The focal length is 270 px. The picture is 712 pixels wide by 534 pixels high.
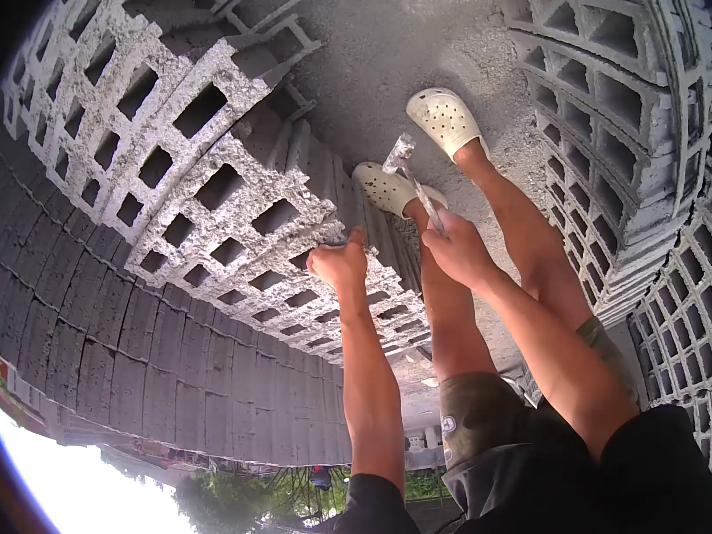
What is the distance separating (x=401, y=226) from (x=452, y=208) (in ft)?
0.529

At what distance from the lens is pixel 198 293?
528 mm

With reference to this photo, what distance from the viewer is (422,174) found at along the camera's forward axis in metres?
0.649

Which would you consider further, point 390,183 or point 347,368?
point 390,183

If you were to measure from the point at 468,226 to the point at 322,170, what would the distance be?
24.8 centimetres

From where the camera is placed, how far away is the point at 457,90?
1.555 ft

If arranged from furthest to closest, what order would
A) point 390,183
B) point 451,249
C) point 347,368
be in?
1. point 390,183
2. point 347,368
3. point 451,249

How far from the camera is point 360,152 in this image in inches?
23.44

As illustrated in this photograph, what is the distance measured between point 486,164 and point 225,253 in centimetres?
56.1

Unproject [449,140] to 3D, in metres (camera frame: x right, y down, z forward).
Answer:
(0.192, -0.267, 0.502)

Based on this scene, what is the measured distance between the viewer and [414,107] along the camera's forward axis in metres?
0.467

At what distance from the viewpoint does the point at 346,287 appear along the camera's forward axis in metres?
0.386

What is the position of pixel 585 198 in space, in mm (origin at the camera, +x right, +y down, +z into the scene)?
(498, -149, 422)

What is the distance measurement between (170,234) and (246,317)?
302 mm

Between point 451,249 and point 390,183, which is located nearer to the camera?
point 451,249

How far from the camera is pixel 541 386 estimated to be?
23.1 centimetres

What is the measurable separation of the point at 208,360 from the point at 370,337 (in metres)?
0.616

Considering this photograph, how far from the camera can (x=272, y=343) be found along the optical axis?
983mm

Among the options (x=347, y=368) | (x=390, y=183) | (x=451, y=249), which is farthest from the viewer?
(x=390, y=183)

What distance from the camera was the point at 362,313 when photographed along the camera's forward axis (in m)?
0.388

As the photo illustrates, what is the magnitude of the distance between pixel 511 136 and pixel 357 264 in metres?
0.528

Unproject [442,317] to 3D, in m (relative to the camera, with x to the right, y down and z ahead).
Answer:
(0.152, 0.090, 0.460)
